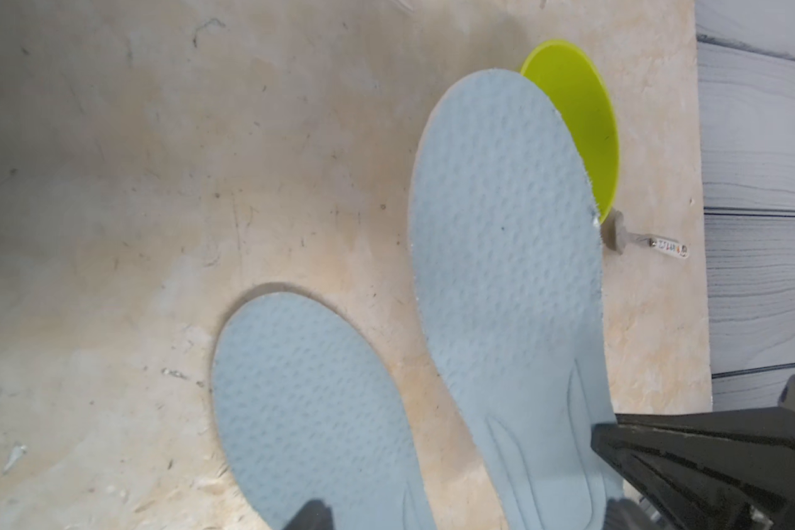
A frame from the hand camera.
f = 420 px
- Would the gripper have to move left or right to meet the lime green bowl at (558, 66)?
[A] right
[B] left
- A
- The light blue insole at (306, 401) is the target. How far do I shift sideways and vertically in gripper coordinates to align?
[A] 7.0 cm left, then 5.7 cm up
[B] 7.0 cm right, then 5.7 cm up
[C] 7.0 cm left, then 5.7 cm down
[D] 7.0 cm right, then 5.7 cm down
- C
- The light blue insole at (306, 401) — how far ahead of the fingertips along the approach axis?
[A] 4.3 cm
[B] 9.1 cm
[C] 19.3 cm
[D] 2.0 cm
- B
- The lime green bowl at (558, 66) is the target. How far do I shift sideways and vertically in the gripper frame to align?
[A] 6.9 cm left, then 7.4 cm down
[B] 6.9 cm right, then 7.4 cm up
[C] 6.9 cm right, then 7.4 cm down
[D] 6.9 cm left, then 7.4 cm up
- B
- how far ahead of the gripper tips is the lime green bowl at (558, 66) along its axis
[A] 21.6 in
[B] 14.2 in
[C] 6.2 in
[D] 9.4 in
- D
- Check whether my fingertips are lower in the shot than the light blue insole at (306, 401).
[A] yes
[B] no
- A
